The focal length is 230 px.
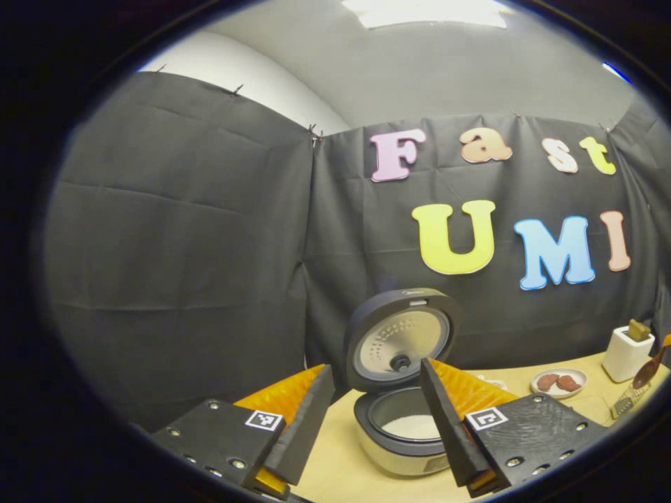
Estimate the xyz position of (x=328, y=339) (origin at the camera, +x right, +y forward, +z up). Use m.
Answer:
(-0.044, 0.961, -0.457)

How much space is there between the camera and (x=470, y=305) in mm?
695

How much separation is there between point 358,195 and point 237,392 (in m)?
1.166

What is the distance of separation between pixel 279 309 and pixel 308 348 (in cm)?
27.3

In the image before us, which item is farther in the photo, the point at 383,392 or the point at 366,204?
the point at 366,204

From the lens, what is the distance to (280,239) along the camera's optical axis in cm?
104.9

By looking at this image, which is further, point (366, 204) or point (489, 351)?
point (366, 204)

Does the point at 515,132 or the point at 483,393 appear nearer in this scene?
the point at 483,393

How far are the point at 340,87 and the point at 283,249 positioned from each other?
3.121m

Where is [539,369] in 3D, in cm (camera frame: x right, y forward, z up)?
(69.1, 42.2, -48.4)

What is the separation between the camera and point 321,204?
1.156 meters

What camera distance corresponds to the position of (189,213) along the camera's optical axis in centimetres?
73.0

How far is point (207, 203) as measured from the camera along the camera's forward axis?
797 mm

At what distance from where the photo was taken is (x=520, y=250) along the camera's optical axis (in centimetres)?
63.3

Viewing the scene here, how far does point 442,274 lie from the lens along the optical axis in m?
0.771

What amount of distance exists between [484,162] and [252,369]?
145.6 centimetres

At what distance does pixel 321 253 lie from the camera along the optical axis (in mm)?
1070
